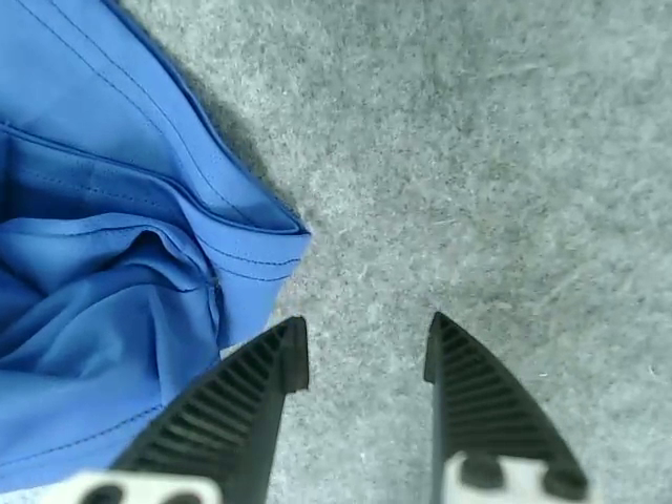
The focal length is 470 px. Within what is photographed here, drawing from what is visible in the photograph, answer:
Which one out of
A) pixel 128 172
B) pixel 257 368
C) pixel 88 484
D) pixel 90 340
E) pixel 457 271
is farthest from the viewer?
pixel 457 271

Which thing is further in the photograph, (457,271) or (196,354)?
(457,271)

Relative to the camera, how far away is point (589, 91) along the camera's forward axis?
0.164m

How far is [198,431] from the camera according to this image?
88mm

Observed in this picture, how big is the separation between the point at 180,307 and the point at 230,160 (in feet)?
0.174

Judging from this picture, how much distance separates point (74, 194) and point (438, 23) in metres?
0.136

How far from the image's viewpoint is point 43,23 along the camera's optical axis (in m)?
0.145

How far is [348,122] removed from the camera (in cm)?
16.7

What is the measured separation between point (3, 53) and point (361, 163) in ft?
0.391

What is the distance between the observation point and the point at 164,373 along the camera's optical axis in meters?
0.152

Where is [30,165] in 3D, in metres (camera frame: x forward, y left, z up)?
(0.159, 0.101, 0.029)

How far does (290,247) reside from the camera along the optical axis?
170 mm

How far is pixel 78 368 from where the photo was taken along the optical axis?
0.429 ft

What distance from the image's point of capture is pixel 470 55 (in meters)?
0.159

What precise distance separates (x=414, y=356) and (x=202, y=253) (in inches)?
3.98

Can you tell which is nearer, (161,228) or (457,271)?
(161,228)

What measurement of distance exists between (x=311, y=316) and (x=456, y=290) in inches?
2.40

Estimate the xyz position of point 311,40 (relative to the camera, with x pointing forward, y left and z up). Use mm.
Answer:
(156, 8, 70)

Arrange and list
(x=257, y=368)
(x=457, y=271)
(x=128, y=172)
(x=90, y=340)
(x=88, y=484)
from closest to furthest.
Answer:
(x=88, y=484)
(x=257, y=368)
(x=90, y=340)
(x=128, y=172)
(x=457, y=271)

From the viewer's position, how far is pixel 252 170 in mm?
173

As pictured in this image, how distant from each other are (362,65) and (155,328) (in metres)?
0.110

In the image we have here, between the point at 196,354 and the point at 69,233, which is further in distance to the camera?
the point at 196,354

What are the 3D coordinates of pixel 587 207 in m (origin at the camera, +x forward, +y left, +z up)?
(0.181, -0.096, 0.017)
